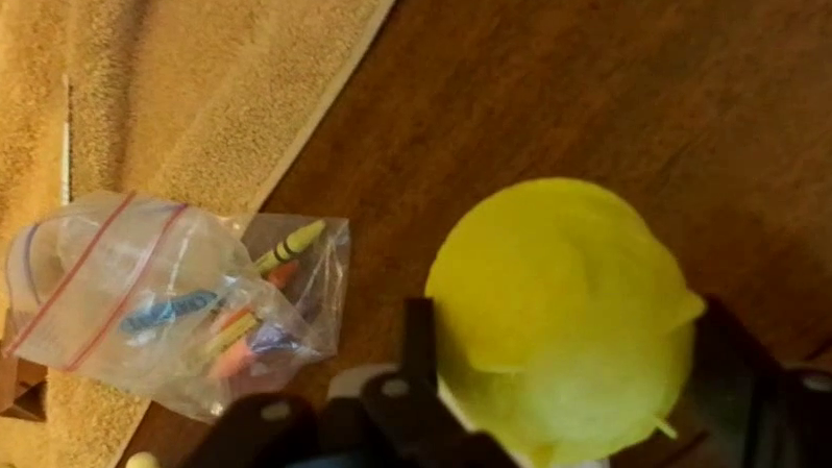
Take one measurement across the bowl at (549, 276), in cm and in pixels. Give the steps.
Actual span ≈ 5.7 cm
Edges: (545, 179), (591, 460)
Span in the image = √((591 − 545)² + (460 − 179)²) = 285 px
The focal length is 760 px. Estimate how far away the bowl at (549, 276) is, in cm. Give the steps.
Depth = focal length × actual span / span in the image = 760 × 5.7 / 285 = 15.2 cm
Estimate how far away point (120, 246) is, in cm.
26.5
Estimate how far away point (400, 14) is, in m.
0.28
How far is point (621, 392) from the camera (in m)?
0.14
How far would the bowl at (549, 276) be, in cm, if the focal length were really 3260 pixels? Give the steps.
Depth = focal length × actual span / span in the image = 3260 × 5.7 / 285 = 65.2 cm
